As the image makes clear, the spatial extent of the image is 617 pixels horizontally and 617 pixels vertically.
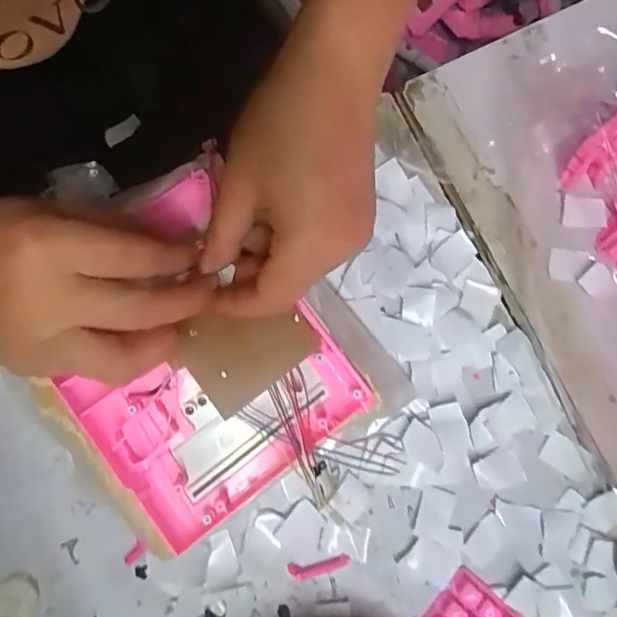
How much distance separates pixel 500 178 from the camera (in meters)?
0.337

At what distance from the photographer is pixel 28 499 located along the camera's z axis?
0.323 m

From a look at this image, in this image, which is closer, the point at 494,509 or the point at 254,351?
the point at 254,351

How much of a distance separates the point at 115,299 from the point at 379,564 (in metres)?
0.227

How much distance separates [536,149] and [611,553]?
0.255m

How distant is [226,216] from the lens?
246 millimetres

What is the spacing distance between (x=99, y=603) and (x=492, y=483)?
245mm

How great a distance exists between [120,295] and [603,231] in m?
0.297

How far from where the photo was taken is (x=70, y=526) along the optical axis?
32.5 centimetres

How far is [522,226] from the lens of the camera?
33.5 centimetres

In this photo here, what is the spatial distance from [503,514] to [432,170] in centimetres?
22.2

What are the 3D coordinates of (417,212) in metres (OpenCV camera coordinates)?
(0.073, -0.065, 0.344)

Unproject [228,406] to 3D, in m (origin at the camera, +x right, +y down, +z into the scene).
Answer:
(-0.044, 0.053, 0.297)

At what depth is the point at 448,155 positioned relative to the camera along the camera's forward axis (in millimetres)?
333

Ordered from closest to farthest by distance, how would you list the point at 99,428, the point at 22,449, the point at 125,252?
1. the point at 125,252
2. the point at 99,428
3. the point at 22,449

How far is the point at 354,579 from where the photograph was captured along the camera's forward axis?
1.094ft

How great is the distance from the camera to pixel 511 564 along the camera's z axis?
339 mm

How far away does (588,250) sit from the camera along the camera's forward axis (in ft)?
1.107

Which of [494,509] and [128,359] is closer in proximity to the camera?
[128,359]

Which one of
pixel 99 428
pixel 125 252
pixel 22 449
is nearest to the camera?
pixel 125 252

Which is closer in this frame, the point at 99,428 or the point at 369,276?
the point at 99,428

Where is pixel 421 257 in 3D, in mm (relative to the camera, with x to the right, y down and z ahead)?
(73, -35, 340)

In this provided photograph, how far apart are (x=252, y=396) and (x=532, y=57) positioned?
288 mm
